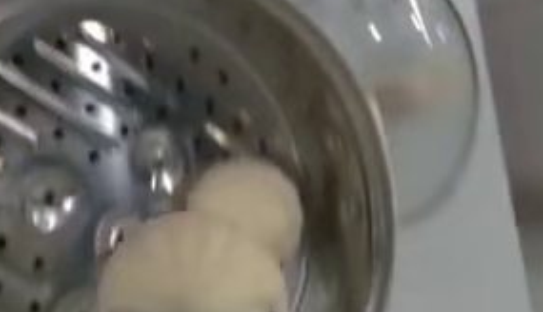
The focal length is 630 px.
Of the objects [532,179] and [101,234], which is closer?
[101,234]

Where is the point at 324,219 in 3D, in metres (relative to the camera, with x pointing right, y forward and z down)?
(0.033, 0.427, 0.043)

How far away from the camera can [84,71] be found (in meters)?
0.352

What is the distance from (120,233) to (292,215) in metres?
0.104

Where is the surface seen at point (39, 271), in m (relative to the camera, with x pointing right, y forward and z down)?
(-0.130, 0.333, 0.064)

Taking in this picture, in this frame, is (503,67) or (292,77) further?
(503,67)

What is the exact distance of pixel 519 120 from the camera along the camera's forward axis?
109.2 cm

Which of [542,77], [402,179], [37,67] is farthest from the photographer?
[542,77]

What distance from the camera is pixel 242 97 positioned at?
0.415m

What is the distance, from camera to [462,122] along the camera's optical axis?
2.504ft

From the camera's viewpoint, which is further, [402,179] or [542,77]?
[542,77]

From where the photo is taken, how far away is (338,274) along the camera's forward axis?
41.5 centimetres

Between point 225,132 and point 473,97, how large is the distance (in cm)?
44.9

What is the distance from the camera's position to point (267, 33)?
373 millimetres

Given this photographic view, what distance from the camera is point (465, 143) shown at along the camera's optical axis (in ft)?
2.518

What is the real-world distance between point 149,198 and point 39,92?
0.091m

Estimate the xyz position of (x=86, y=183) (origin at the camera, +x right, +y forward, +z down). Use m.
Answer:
(-0.107, 0.351, 0.016)

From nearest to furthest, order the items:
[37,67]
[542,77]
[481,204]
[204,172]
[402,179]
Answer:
[37,67]
[204,172]
[402,179]
[481,204]
[542,77]

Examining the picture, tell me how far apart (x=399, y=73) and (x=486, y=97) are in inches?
5.80

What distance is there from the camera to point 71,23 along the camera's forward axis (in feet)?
1.105

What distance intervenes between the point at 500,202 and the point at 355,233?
1.510 feet

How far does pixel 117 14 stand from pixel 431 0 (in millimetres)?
471

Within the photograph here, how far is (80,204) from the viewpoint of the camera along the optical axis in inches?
13.70
